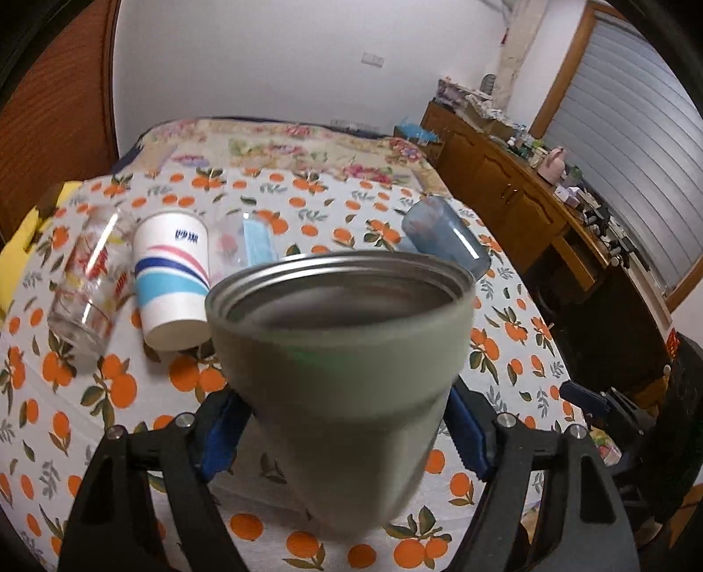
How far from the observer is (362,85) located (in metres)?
1.670

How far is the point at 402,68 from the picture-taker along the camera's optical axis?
62.31 inches

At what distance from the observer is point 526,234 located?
4.000ft

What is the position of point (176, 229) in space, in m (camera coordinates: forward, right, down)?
(0.158, -0.122, -0.040)

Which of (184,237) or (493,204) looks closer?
(184,237)

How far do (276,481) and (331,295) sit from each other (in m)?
0.128

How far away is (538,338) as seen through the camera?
11.86 inches

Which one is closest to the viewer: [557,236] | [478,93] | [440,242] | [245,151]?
[440,242]

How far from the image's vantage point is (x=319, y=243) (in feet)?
0.926

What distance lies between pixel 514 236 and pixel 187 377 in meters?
1.564

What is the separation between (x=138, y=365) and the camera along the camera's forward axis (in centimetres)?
14.8

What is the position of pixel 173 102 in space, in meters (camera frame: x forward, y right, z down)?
(1.318, -1.294, -1.356)

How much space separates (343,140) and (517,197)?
3.215ft

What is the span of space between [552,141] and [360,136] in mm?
1407

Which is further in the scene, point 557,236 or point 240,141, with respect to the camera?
point 557,236

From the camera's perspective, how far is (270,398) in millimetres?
62

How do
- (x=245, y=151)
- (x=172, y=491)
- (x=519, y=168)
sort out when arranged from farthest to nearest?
(x=519, y=168), (x=245, y=151), (x=172, y=491)

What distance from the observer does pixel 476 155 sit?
1490mm

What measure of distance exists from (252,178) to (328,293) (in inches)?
11.10

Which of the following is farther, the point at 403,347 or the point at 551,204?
the point at 551,204

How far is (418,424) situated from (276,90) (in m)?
2.156

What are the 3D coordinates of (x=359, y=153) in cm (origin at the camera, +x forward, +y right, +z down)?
(112.8, 3.9, -60.1)

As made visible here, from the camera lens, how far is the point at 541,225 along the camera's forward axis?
3.685 ft
